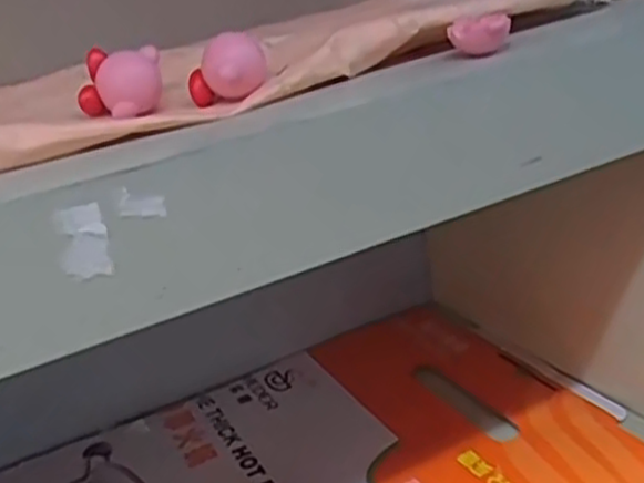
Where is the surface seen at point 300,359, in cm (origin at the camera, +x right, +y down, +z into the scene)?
(-1.7, 9.6, 66.9)

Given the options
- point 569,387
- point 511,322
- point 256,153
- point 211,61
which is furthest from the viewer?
point 511,322

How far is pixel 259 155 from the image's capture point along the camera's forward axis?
31.3 cm

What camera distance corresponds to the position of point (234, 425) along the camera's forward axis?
1.977 ft

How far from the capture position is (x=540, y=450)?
0.525m

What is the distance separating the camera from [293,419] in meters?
0.600

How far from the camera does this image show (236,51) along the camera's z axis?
356 mm

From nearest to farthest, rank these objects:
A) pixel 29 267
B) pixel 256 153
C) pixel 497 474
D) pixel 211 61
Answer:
1. pixel 29 267
2. pixel 256 153
3. pixel 211 61
4. pixel 497 474

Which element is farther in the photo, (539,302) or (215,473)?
(539,302)

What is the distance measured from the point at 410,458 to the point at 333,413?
0.078 metres

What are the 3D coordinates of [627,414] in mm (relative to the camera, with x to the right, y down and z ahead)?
(200, 113, 539)

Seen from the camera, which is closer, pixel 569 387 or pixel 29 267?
pixel 29 267

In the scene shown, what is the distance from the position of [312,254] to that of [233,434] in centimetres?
28.6

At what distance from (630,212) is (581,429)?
143mm

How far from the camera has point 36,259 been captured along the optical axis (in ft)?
0.928

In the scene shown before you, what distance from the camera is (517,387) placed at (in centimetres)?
58.8

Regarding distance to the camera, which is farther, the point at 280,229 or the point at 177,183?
the point at 280,229

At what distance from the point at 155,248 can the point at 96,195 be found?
29mm

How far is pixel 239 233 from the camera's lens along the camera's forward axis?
31.9cm

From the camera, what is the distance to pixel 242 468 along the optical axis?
21.89 inches

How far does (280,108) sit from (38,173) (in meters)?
0.106

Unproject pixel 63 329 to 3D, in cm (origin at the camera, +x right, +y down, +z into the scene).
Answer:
(-9.1, 3.1, 29.1)

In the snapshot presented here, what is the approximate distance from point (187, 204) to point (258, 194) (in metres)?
0.031
